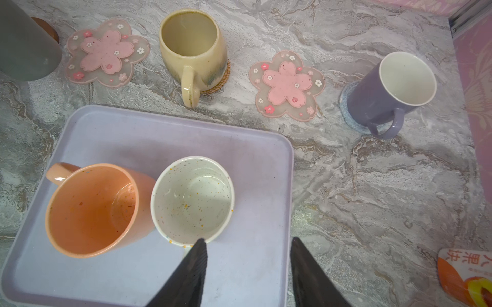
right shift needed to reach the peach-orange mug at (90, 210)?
No.
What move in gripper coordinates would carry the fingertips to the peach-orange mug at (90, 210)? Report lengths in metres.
Left by 0.20 m, down by 0.07 m, forward by 0.10 m.
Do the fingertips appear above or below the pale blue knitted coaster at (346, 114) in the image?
Below.
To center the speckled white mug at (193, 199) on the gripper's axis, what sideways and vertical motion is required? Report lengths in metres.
Left by 0.08 m, down by 0.10 m.
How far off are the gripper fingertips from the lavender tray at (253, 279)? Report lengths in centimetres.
~20 cm.
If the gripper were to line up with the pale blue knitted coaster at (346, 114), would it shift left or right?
Right.
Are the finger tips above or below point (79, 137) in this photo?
Below.
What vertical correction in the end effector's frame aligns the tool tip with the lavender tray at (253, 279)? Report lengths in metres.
Down by 0.18 m.
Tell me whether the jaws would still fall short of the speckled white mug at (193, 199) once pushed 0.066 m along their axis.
Yes.
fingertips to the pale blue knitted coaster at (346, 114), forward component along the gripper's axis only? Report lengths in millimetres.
~265 mm.
